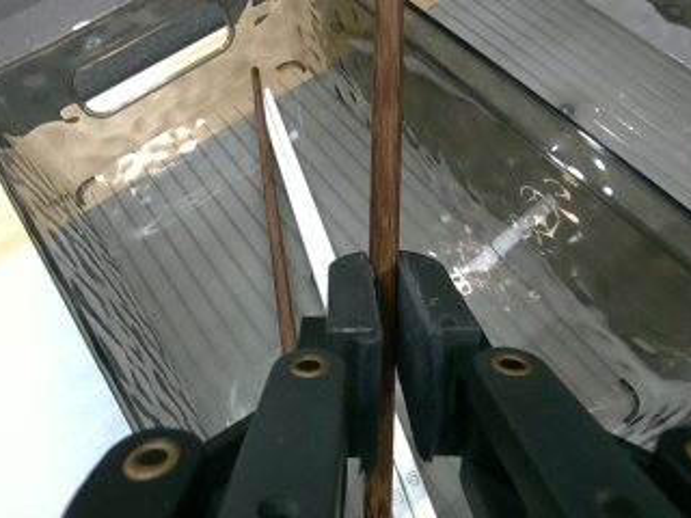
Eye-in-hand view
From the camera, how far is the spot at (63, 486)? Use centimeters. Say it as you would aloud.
Nineteen centimetres.
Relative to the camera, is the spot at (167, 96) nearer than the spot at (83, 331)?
No.
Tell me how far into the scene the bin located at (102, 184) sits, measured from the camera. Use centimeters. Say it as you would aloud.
Twenty-five centimetres.
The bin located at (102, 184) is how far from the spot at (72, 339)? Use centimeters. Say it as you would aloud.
Eight centimetres.
